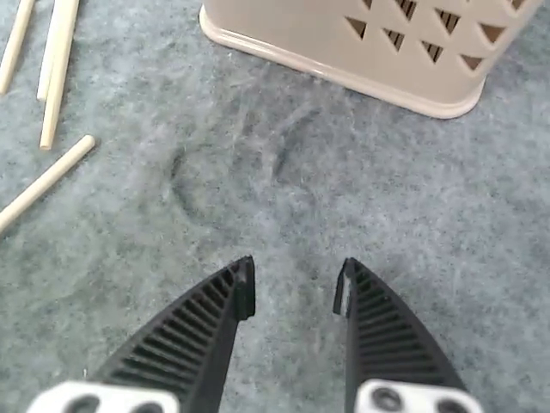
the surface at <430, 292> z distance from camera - 15.7 cm
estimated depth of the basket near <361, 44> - 16.5 cm
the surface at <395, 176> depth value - 17.3 cm
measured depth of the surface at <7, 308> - 15.5 cm
